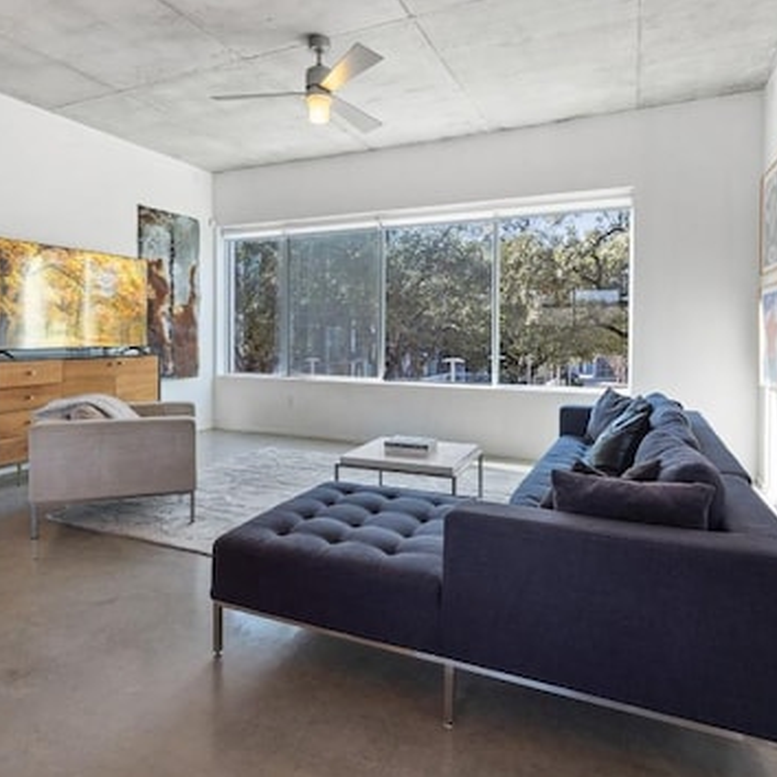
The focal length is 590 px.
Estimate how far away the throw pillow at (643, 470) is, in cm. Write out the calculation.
Opposite edges: (623, 473), (660, 471)
Actual span ≈ 12.3 cm
Apparent span = √((660 − 623)² + (473 − 471)²) = 37 px
Distance = focal length × actual span ÷ apparent span = 590 × 12.3 ÷ 37 = 196.1 cm
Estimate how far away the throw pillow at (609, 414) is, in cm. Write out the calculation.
Opposite edges: (629, 396), (585, 440)
Actual span ≈ 38.6 cm
Apparent span = √((629 − 585)² + (440 − 396)²) = 62 px
Distance = focal length × actual span ÷ apparent span = 590 × 38.6 ÷ 62 = 367.3 cm
